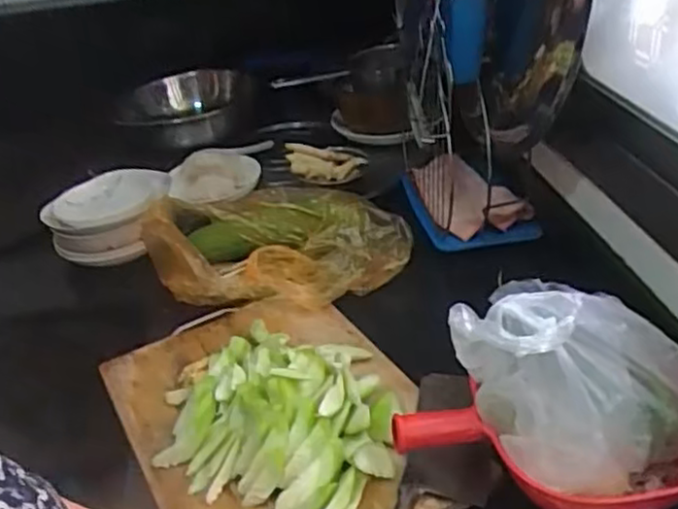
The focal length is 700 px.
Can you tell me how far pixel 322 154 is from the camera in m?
1.115

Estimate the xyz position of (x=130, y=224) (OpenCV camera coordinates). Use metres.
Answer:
(-0.280, -0.040, 0.942)

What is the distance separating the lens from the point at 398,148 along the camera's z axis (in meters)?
1.252

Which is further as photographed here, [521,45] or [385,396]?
[521,45]

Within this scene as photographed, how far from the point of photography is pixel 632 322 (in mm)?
585

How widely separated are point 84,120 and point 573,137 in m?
0.881

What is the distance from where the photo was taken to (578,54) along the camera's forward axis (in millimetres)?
809

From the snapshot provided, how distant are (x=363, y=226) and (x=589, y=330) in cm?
44.0

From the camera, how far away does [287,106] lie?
1346 millimetres

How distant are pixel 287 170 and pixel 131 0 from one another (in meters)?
0.533

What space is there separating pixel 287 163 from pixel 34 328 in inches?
17.82

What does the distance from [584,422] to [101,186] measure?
0.788 m

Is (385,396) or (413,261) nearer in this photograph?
(385,396)

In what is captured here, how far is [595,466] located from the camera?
1.789 ft

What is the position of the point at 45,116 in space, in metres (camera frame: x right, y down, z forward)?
(-0.568, -0.268, 1.357)

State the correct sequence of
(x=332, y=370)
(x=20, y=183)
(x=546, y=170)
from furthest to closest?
(x=20, y=183) > (x=546, y=170) > (x=332, y=370)

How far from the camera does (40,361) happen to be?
1.043 meters

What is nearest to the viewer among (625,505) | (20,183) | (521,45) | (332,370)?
(625,505)

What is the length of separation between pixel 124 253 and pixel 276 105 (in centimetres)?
51.4

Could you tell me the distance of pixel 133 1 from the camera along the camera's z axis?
1365 millimetres

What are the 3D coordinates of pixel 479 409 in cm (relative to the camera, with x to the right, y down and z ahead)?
(12.2, 13.5, 61.0)

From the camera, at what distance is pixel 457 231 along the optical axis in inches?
39.80

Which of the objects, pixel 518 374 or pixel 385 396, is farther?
pixel 385 396
